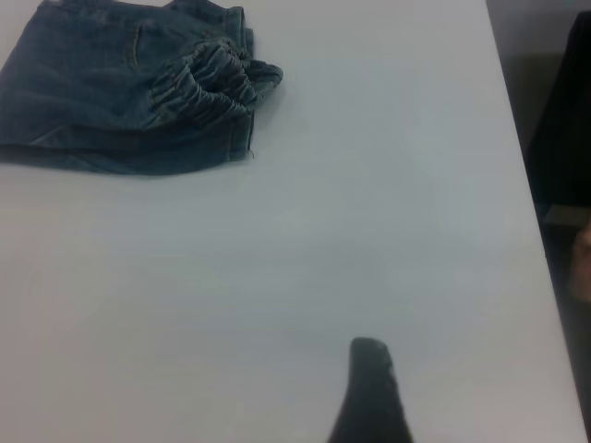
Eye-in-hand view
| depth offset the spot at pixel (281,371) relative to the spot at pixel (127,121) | -0.067 m |
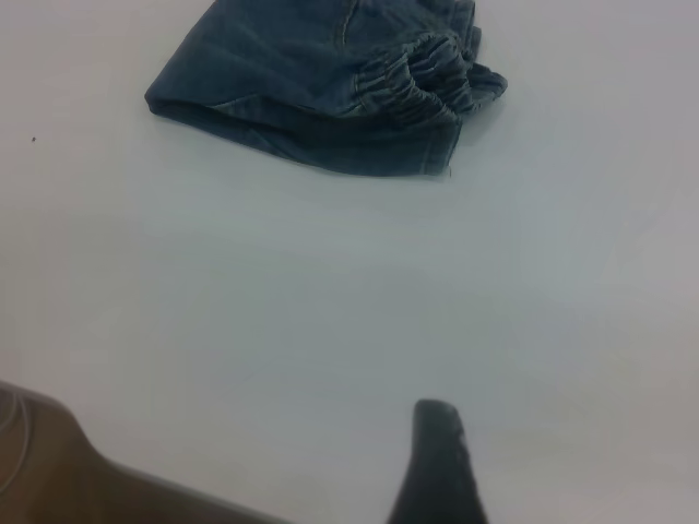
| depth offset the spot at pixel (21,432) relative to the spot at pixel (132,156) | -0.121 m |
